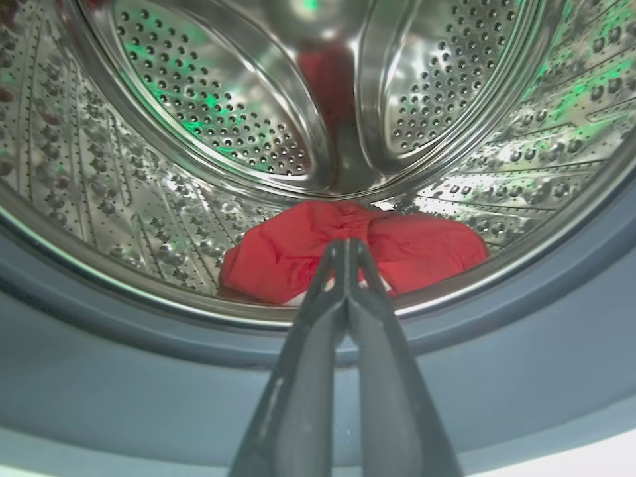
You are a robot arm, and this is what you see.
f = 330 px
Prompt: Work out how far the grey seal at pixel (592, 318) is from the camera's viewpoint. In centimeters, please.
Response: 12.3 cm

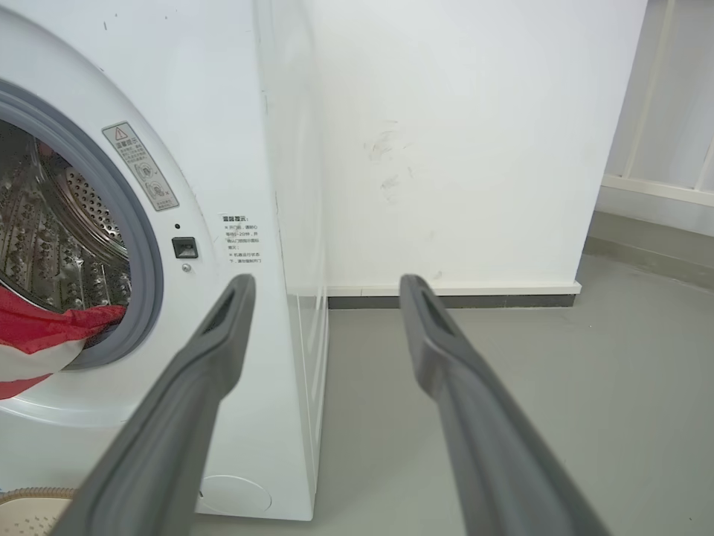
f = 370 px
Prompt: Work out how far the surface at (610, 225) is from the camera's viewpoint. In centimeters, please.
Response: 143.1 cm

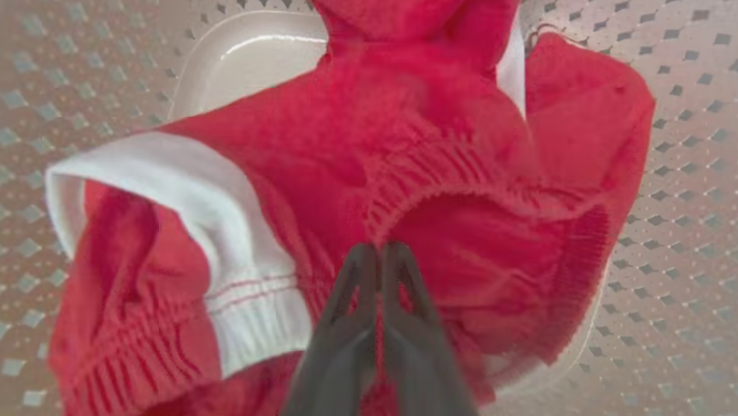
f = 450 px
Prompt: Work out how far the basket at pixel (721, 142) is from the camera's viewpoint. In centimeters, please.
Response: 19.4 cm

